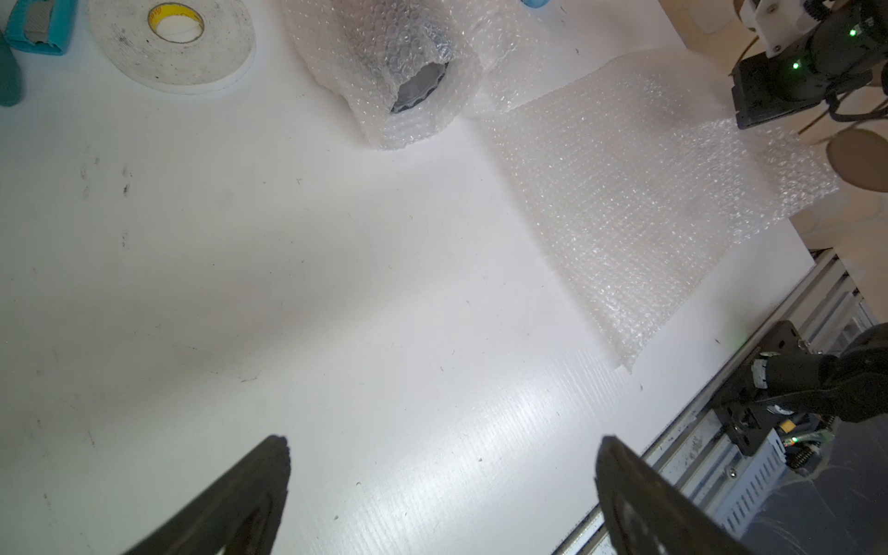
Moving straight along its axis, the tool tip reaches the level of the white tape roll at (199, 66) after twenty-six centimetres.
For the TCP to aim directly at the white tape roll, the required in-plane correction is twenty-two centimetres to the left and twelve centimetres up.
